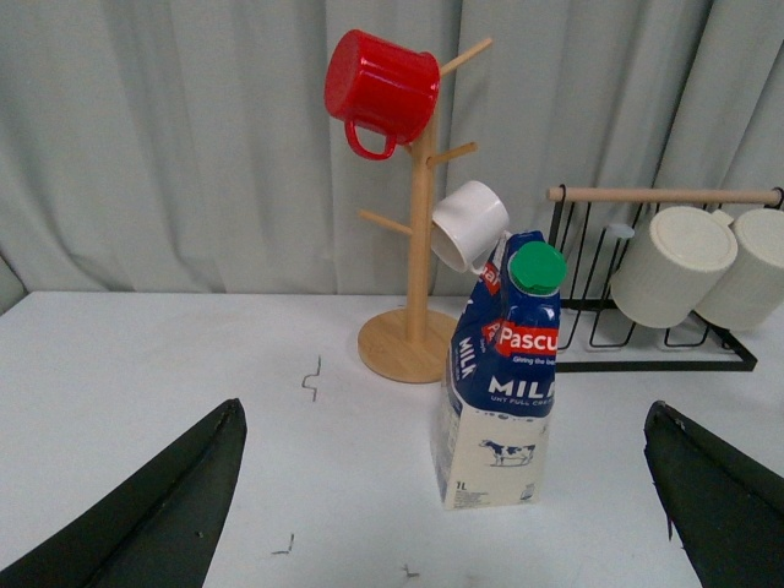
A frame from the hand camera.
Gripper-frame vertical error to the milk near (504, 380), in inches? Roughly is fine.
The gripper should go 5 in down.
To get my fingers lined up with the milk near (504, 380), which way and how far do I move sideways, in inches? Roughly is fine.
Just about 2 in to the right.
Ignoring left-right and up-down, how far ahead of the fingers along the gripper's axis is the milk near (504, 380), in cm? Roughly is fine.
Roughly 15 cm.
